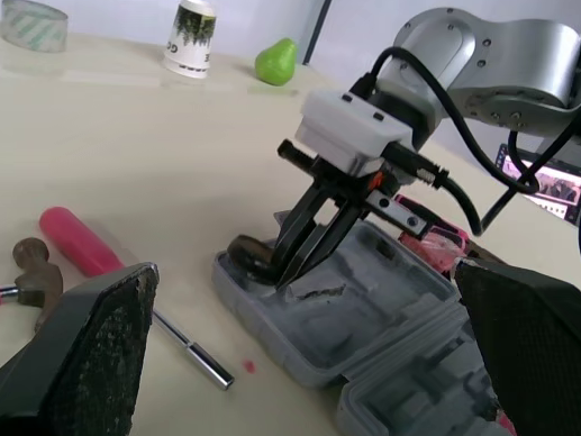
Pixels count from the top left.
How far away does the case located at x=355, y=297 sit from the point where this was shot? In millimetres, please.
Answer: I'd say 330 millimetres.
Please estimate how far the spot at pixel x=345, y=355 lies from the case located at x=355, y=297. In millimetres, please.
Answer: About 65 millimetres, straight-line.
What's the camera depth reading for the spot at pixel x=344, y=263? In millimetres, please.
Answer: Estimated at 362 millimetres.
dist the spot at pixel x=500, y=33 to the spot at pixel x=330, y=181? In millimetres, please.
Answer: approx 131 millimetres
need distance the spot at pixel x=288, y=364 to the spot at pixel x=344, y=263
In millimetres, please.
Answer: I get 129 millimetres.
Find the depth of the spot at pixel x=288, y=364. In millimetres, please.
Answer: About 251 millimetres.
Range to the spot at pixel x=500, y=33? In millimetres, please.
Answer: The camera is 267 millimetres from the spot at pixel x=500, y=33.
